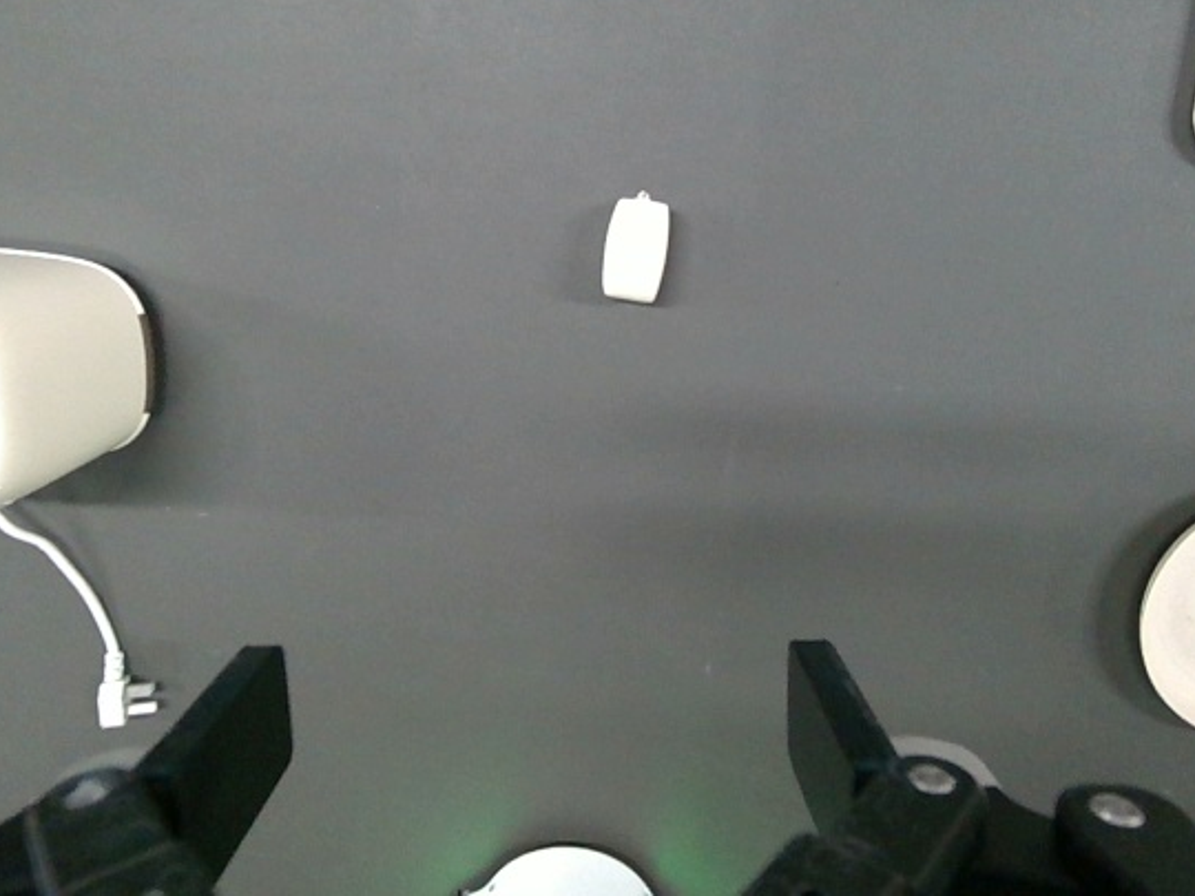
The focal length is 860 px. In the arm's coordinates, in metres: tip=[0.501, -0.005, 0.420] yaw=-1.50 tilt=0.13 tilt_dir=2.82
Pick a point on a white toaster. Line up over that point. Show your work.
White toaster: pixel (3, 377)
Going straight down, the gripper lands at: (611, 335)
Gap right in the image ≈ -0.314 m
Gap up in the image ≈ 0.008 m (measured parallel to the ground, though from here the point appears below the landing spot)
Image right, in the arm's axes = (cos(yaw), sin(yaw)) = (cos(-1.50), sin(-1.50)) = (0.071, -0.997)
Image up, in the arm's axes = (-sin(yaw), cos(yaw)) = (0.997, 0.071)
Move = gap right * image right + gap up * image up = -0.314 * (0.071, -0.997) + 0.008 * (0.997, 0.071) = (-0.014, 0.314) m
New position = tip + move = (0.501, -0.005) + (-0.014, 0.314) = (0.487, 0.309) m
Distance to move = sqrt((-0.014)^2 + 0.314^2) = 0.314 m
Lined up before the move (within 0.02 m)? 0.314 >= 0.02, so no
